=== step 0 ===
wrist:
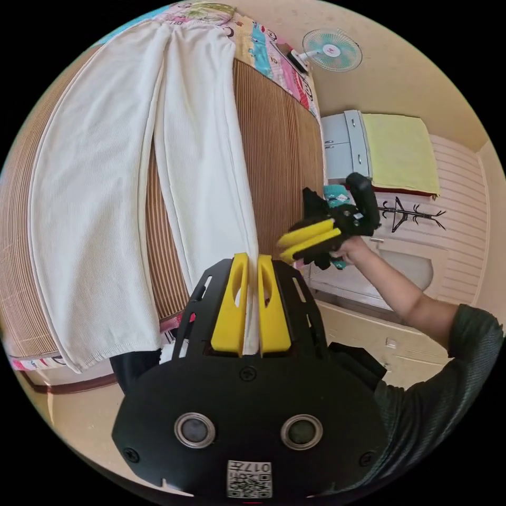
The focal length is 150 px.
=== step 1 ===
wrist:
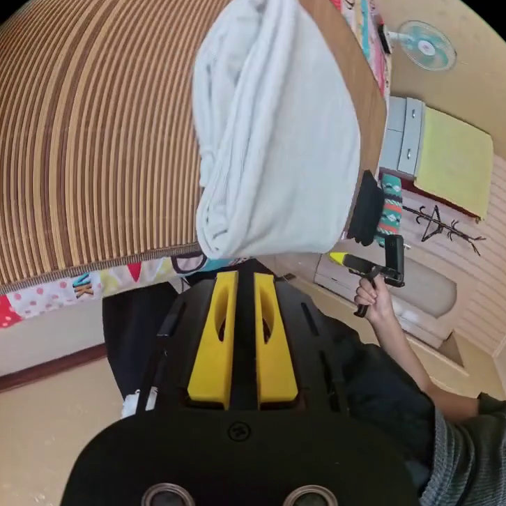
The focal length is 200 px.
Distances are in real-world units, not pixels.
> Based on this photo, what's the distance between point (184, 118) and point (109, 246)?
~25.0 centimetres
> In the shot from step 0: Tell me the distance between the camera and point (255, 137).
~32.1 centimetres
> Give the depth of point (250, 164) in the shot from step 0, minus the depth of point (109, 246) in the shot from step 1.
5.4 centimetres
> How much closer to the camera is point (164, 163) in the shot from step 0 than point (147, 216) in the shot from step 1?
12.4 centimetres
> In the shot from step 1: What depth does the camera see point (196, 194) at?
~37.2 centimetres
